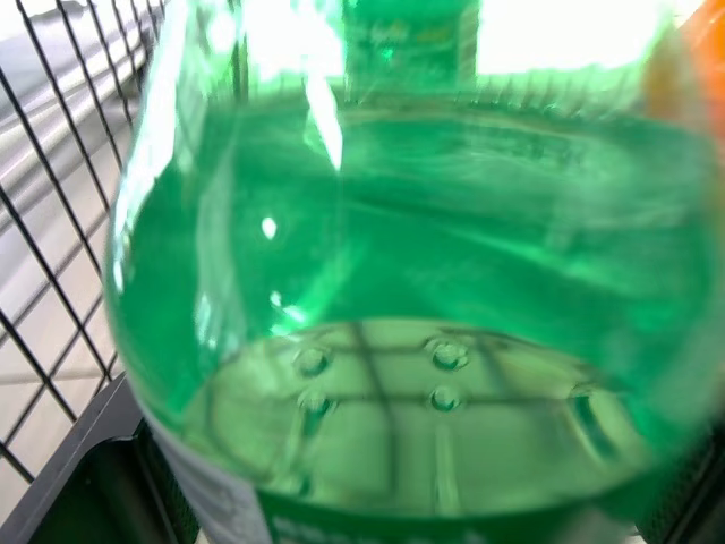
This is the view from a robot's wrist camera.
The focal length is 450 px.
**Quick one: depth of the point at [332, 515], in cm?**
6.1 centimetres.

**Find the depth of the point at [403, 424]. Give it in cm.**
6.7 centimetres.

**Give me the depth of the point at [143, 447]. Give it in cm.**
6.8 centimetres.

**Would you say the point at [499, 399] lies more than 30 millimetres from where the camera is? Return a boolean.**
True

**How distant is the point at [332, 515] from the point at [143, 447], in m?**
0.031 metres.

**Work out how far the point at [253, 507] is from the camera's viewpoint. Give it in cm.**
6.4 centimetres.

